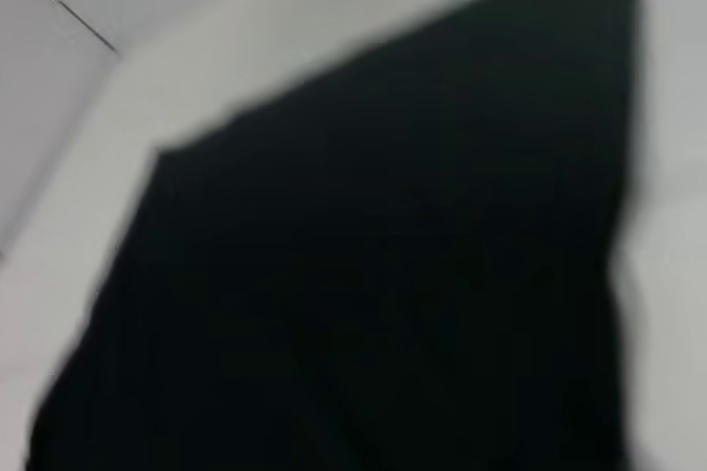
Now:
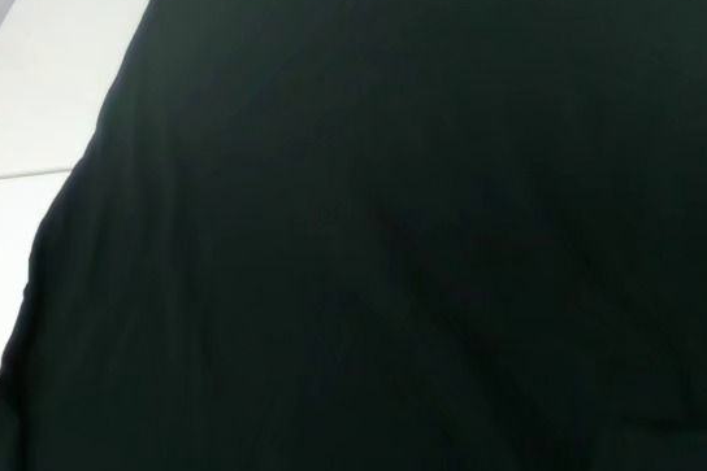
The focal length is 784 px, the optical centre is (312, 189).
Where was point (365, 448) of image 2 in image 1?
out of view
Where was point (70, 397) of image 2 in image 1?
out of view
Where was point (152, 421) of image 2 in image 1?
out of view
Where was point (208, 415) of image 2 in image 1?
out of view
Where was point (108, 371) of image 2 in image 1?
out of view
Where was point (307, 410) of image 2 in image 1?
out of view
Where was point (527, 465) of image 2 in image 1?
out of view
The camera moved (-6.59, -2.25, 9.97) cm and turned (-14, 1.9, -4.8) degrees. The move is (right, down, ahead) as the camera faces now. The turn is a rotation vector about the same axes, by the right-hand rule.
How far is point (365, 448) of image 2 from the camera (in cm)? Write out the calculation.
In image 1: out of view, so can't triangulate
Depth by eye ~ 34.8 cm
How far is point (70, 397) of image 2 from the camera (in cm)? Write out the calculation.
In image 1: out of view, so can't triangulate
Depth by eye ~ 48.8 cm
